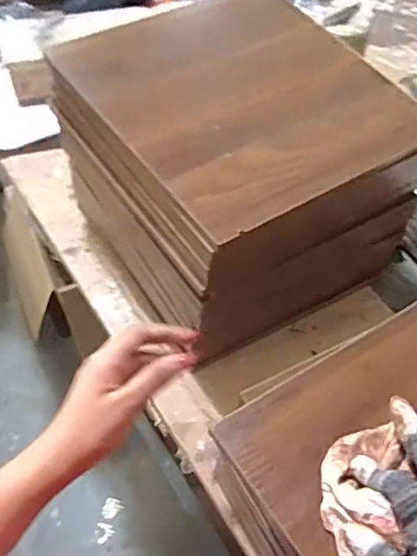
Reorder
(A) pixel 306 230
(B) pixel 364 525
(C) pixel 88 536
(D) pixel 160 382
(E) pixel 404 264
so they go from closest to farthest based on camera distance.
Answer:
(B) pixel 364 525, (D) pixel 160 382, (A) pixel 306 230, (E) pixel 404 264, (C) pixel 88 536

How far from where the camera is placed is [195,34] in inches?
29.28

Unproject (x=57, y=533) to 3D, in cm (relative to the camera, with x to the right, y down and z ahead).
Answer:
(-39.6, 66.8, 138.7)

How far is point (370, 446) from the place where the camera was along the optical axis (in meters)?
0.423

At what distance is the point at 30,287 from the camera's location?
1.716 meters

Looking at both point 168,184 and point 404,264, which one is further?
point 404,264

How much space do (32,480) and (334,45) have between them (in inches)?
24.17

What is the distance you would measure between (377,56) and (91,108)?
0.649 metres

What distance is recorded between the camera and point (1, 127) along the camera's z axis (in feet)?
3.213

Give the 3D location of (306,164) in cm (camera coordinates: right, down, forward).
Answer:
(10.0, -11.1, 59.3)

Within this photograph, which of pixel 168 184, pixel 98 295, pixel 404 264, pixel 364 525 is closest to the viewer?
pixel 364 525

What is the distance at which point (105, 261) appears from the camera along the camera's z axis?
807 mm

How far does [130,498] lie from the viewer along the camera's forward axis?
1.442m

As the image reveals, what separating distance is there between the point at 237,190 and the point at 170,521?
1092 millimetres

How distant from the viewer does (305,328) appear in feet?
2.458

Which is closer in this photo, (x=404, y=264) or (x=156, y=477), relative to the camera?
(x=404, y=264)

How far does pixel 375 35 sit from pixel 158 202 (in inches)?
30.02

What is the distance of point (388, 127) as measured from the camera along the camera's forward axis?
0.632 meters

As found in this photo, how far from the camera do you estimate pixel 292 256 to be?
0.651 metres

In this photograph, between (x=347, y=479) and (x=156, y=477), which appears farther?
(x=156, y=477)

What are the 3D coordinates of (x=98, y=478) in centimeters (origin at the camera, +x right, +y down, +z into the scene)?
(-29.7, 54.2, 145.5)

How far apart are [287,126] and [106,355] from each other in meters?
0.330
